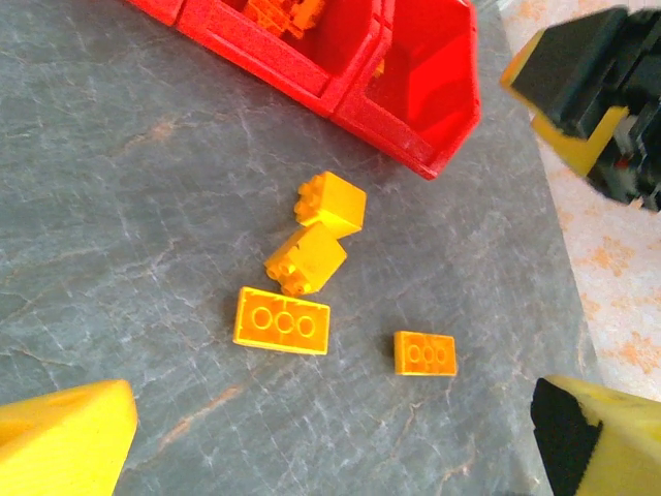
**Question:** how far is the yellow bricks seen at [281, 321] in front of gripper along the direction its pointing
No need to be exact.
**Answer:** 14 centimetres.

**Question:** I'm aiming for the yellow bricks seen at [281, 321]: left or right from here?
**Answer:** Left.

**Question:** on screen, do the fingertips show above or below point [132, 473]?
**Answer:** Above.

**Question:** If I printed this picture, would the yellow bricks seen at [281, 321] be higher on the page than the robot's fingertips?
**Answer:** Yes.

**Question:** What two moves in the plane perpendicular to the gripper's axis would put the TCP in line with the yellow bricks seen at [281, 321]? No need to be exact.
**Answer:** Left 3 centimetres / down 8 centimetres.

